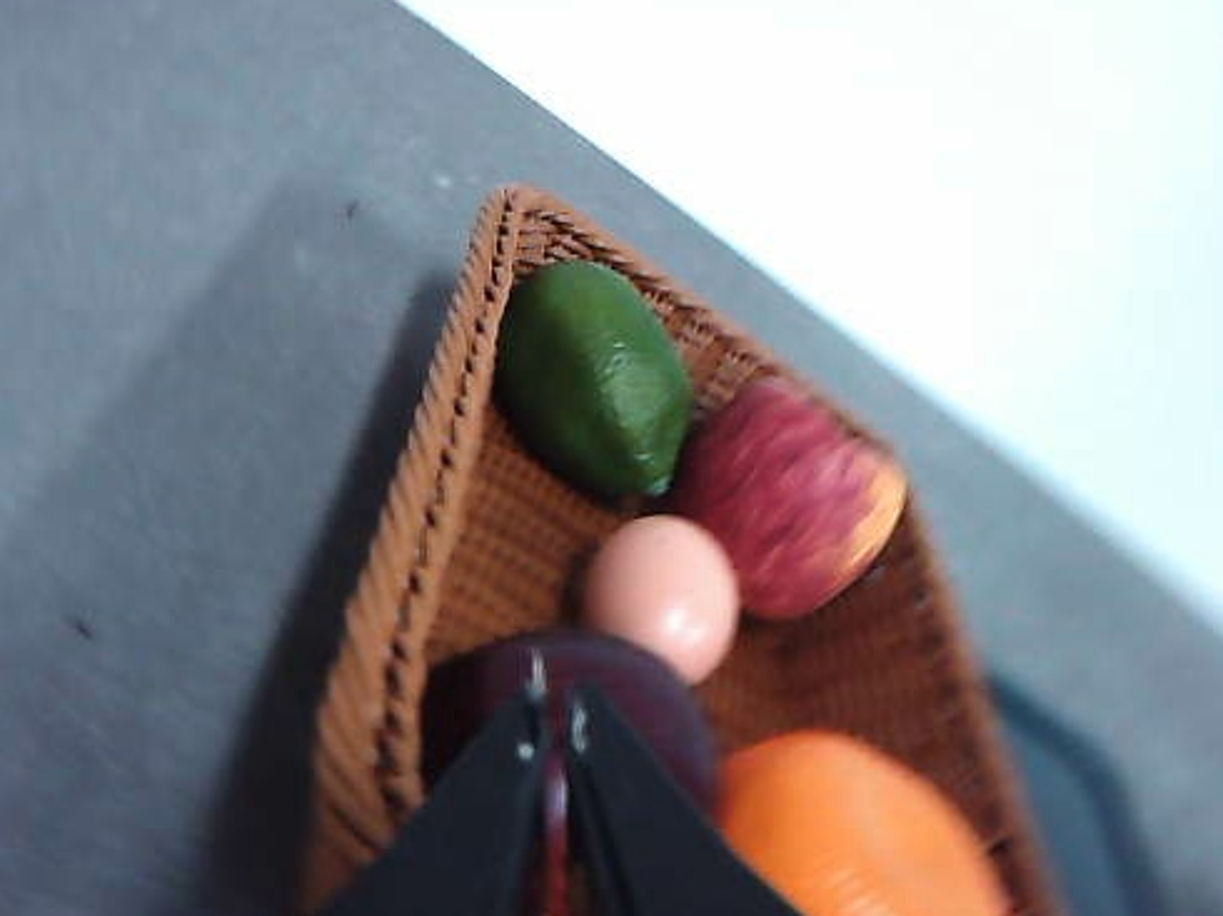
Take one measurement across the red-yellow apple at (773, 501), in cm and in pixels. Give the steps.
True size ≈ 7.0 cm
Edges: (690, 441), (866, 568)
Size in the image = √((866 − 690)² + (568 − 441)²) = 217 px
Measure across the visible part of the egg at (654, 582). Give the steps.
True size ≈ 4.3 cm
Edges: (599, 551), (736, 629)
Size in the image = √((736 − 599)² + (629 − 551)²) = 158 px
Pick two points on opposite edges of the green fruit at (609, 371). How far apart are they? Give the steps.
True size ≈ 6.0 cm
Edges: (525, 444), (663, 325)
Size in the image = √((663 − 525)² + (444 − 325)²) = 182 px
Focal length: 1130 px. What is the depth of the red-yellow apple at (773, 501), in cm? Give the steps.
Depth = focal length × true size ÷ size in the image = 1130 × 7.0 ÷ 217 = 36.5 cm
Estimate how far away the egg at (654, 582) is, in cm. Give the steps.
Depth = focal length × true size ÷ size in the image = 1130 × 4.3 ÷ 158 = 30.8 cm
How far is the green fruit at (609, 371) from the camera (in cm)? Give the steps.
Depth = focal length × true size ÷ size in the image = 1130 × 6.0 ÷ 182 = 37.3 cm
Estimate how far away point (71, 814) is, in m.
0.211
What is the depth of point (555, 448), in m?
0.367
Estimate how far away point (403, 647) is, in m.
0.198
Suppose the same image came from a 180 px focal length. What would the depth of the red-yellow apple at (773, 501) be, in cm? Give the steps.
Depth = focal length × true size ÷ size in the image = 180 × 7.0 ÷ 217 = 5.8 cm
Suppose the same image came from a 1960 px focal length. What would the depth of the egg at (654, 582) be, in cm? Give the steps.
Depth = focal length × true size ÷ size in the image = 1960 × 4.3 ÷ 158 = 53.3 cm
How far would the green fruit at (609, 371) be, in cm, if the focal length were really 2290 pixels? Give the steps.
Depth = focal length × true size ÷ size in the image = 2290 × 6.0 ÷ 182 = 75.5 cm
